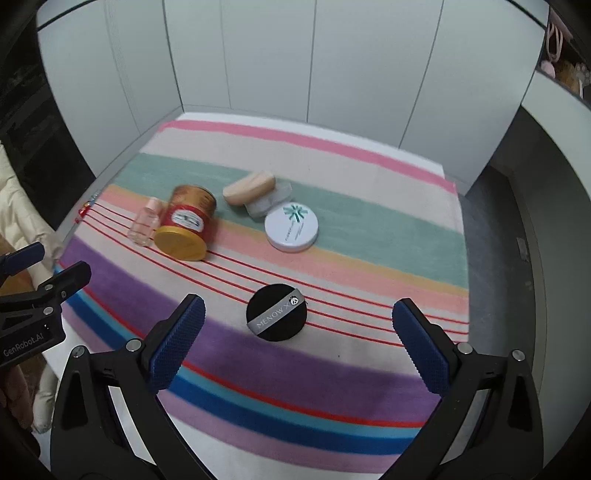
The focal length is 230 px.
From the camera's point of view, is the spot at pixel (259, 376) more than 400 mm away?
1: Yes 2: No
2
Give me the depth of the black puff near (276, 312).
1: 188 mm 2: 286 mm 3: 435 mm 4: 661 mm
1
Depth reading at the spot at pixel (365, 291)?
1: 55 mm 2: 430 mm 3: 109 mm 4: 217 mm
4
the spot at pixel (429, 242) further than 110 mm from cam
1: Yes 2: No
1
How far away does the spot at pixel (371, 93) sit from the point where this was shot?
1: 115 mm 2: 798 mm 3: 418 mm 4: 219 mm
2
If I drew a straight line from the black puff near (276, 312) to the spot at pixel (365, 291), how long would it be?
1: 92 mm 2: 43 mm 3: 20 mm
1
